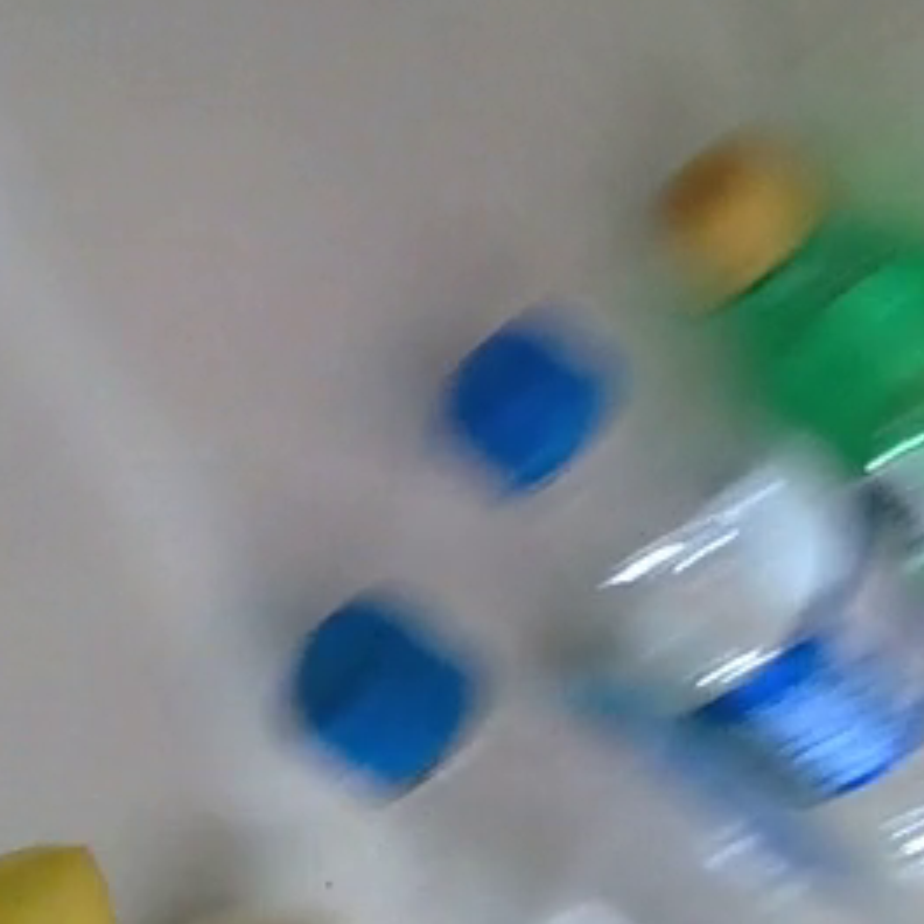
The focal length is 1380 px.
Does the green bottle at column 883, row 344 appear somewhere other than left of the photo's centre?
yes
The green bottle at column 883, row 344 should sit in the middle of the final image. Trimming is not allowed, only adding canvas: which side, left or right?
right
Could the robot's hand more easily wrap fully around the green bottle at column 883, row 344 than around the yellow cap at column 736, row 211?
no
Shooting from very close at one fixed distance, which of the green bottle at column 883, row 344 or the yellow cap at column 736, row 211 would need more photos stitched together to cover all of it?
the green bottle
